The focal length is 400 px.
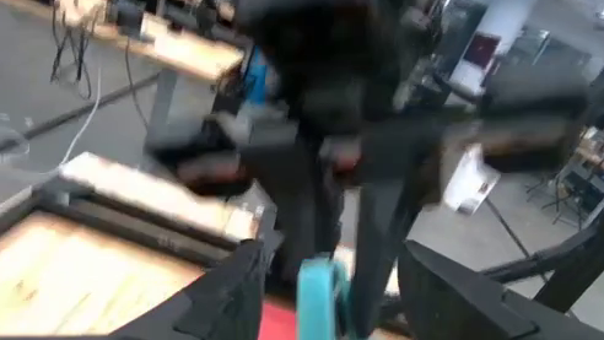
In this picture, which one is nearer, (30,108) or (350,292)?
(350,292)

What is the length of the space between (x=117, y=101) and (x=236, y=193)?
317.1cm

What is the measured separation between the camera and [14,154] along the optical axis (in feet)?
6.654

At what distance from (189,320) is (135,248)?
542mm

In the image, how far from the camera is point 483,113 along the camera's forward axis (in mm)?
158

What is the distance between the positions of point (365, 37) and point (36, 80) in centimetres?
339.3

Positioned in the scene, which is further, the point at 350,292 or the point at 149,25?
the point at 149,25

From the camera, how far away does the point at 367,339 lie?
0.458ft

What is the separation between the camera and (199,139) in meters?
0.180

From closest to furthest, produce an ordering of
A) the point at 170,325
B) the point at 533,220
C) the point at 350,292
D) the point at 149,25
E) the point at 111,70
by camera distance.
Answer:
1. the point at 170,325
2. the point at 350,292
3. the point at 149,25
4. the point at 111,70
5. the point at 533,220

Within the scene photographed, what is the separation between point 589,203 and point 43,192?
18.074 ft

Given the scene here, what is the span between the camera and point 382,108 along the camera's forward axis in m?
0.166

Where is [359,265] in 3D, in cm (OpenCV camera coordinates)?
(2.0, 3.4, 13.9)

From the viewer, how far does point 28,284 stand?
0.436 metres

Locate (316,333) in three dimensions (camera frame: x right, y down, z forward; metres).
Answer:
(0.004, 0.048, 0.115)

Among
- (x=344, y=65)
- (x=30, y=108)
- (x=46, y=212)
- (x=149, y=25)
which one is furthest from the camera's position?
(x=30, y=108)

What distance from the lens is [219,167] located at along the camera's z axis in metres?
0.194

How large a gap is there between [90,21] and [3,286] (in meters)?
1.649

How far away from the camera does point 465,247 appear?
301.7cm

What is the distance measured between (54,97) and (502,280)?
304.6 centimetres

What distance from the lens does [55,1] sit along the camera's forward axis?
69.85 inches

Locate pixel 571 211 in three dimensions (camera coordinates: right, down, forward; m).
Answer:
(3.169, 0.493, 4.647)

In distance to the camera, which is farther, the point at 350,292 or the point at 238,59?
the point at 238,59
